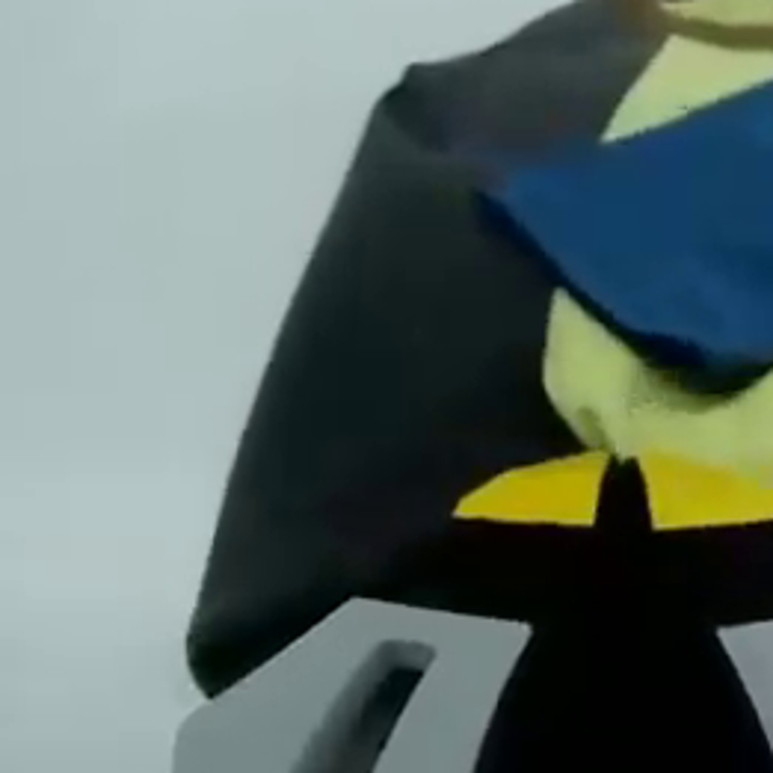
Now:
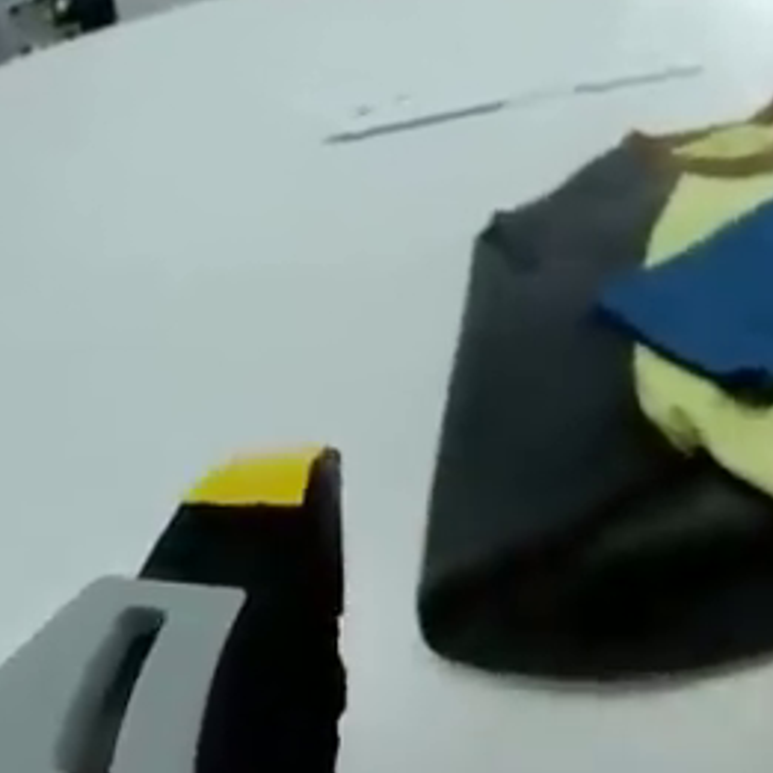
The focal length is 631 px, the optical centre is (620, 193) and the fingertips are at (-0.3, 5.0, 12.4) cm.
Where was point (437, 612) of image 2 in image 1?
[209, 662]
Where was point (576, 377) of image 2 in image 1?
[458, 329]
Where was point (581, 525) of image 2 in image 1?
[415, 563]
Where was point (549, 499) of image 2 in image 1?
[375, 520]
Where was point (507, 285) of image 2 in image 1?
[399, 168]
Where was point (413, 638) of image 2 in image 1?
[186, 699]
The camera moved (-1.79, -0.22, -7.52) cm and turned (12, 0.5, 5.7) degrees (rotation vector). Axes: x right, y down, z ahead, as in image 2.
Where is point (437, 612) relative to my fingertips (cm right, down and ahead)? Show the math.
In image 1: (209, 662)
Lens distortion: too large to triangulate
Estimated depth ≈ 13.7 cm
Right of the camera ≈ -4.9 cm
Down from the camera ≈ 11.3 cm
Offset = (right, down, depth) − fingertips = (-4.9, 11.3, 13.7) − (-0.3, 5.0, 12.4) = (-4.6, 6.3, 1.3) cm
If I closed now, would that point be between the fingertips? no
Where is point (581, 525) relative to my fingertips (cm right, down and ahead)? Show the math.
In image 1: (415, 563)
Lens distortion: large, but it mostly cancels out here
Without the rotation = (415, 563) rotated by (-12, -0.5, -5.7) degrees = (425, 794)
Parallax in y = 794 − 525 = 269 px
Pixels from centre = 794 − 193 = 601 px
Depth = (focal length × move down − pixels from centre × move ahead) ÷ parallax = (631 × (-0.22) − 601 × (-7.52)) ÷ 269 = (-138.82 − (-4519.52)) ÷ 269 = 4380.7 ÷ 269 = 16.3 cm
Right of the camera ≈ -1.1 cm
Down from the camera ≈ 9.6 cm
Offset = (right, down, depth) − fingertips = (-1.1, 9.6, 16.3) − (-0.3, 5.0, 12.4) = (-0.8, 4.6, 3.9) cm
If I closed now, would that point be between the fingertips? no
